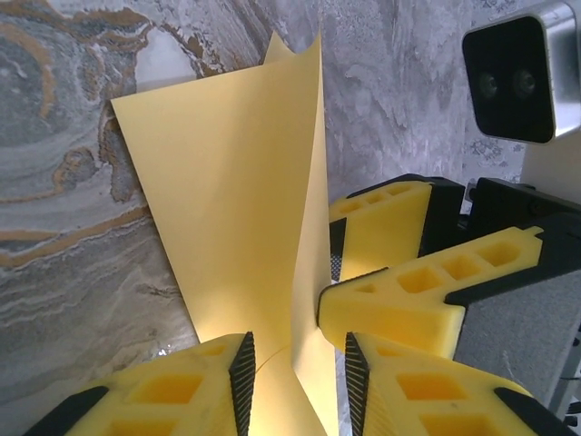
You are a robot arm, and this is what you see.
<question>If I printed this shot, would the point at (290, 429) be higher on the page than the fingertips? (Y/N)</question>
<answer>N.</answer>
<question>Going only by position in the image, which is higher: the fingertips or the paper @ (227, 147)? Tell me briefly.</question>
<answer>In the image, the paper @ (227, 147) appears higher than the fingertips.</answer>
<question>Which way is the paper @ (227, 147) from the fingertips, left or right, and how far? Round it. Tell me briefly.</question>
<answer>Best guess: 2 cm to the left.</answer>
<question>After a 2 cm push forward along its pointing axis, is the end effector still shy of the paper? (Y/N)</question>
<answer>Y</answer>
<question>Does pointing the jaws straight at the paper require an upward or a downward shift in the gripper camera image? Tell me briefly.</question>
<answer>Up in the wrist-cam view.</answer>
